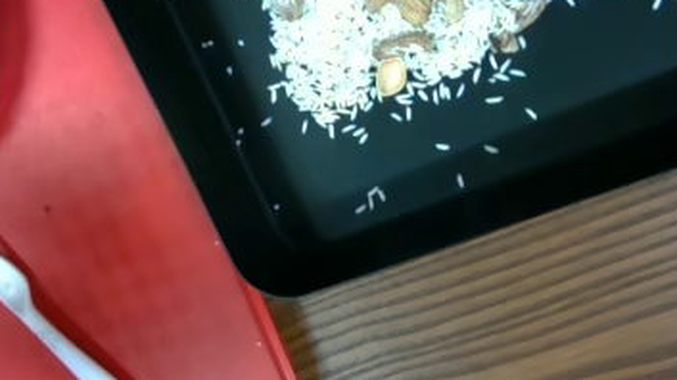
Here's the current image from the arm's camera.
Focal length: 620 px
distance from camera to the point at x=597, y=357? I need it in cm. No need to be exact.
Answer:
30 cm
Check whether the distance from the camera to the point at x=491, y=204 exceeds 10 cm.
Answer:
Yes
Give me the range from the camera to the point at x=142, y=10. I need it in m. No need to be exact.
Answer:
0.28 m
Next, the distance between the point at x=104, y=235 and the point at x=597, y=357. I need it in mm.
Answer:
261 mm
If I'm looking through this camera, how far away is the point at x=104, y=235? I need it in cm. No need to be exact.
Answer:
33 cm
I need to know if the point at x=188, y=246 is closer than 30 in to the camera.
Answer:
Yes
